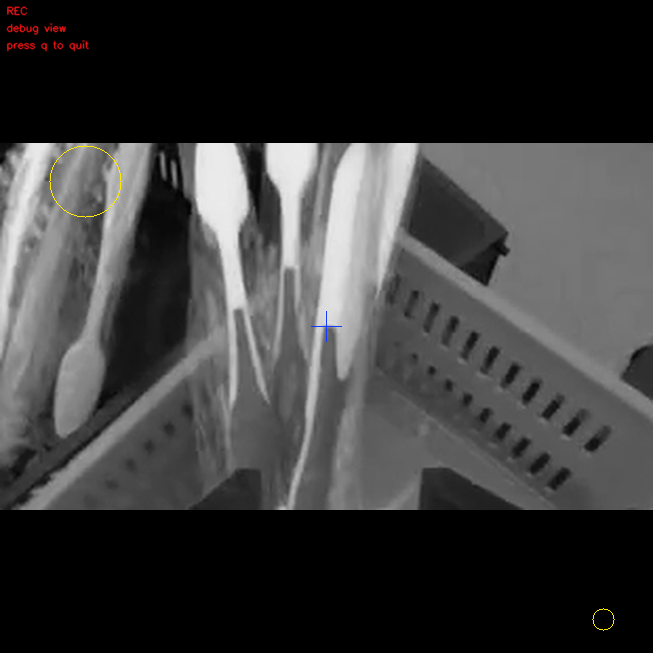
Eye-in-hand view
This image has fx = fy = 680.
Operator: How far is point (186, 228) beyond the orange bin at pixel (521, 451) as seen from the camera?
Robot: 5.3 cm.
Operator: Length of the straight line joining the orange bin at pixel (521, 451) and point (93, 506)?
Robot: 12.8 cm.
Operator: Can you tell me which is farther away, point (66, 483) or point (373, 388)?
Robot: Point (373, 388).
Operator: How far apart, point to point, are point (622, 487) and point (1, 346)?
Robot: 16.8 cm.
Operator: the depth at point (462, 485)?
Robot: 9.8 cm.
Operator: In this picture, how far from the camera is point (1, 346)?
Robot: 17.1 cm.
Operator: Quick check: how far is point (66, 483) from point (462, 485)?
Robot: 10.3 cm.
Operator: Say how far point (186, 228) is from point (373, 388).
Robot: 9.9 cm.
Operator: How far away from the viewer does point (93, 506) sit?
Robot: 17.0 cm.
